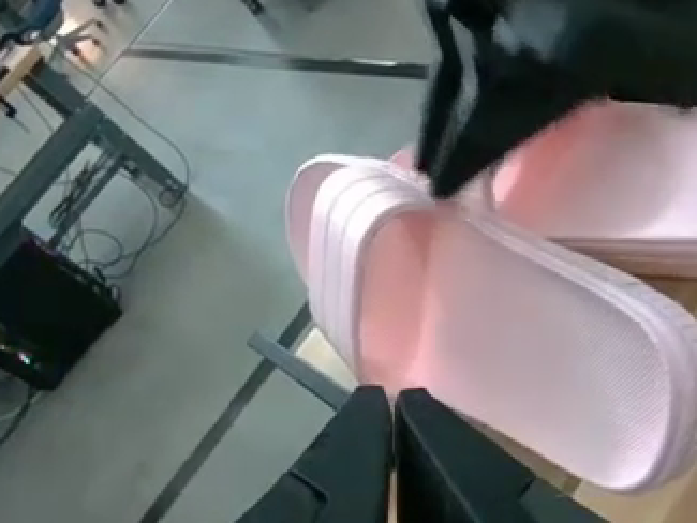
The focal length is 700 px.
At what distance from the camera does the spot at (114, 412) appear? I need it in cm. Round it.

238 cm

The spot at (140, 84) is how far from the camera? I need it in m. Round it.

4.07 m

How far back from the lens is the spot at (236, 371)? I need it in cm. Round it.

212 cm

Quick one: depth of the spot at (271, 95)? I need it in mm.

3167 mm

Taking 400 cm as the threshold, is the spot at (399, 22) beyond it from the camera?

no

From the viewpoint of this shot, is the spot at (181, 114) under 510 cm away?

yes

